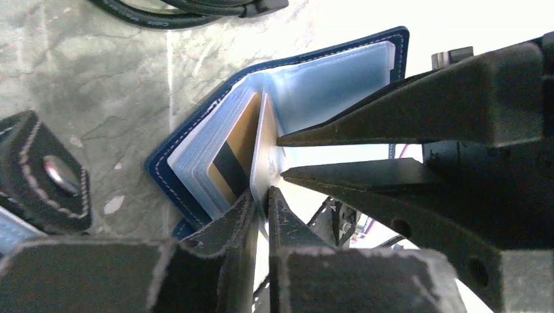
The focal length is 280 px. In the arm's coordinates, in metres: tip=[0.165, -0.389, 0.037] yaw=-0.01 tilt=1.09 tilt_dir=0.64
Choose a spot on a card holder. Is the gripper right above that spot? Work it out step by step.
Card holder: at (314, 83)
Where the gripper would land: (264, 191)
Offset right in the picture: about 0.031 m
Offset up in the picture: about 0.054 m
Picture right, in the arm's axes = (cos(yaw), sin(yaw)) = (cos(-0.01), sin(-0.01)) = (1.000, -0.010)
Picture up, in the arm's axes = (-sin(yaw), cos(yaw)) = (0.010, 1.000)
Move = offset right * picture right + offset up * picture up = 0.031 * (1.000, -0.010) + 0.054 * (0.010, 1.000) = (0.032, 0.054) m
Goal = tip + move = (0.165, -0.389) + (0.032, 0.054) = (0.197, -0.335) m
Length of the move = sqrt(0.032^2 + 0.054^2) = 0.063 m
Lined up (within 0.02 m)? 0.063 >= 0.02, so no
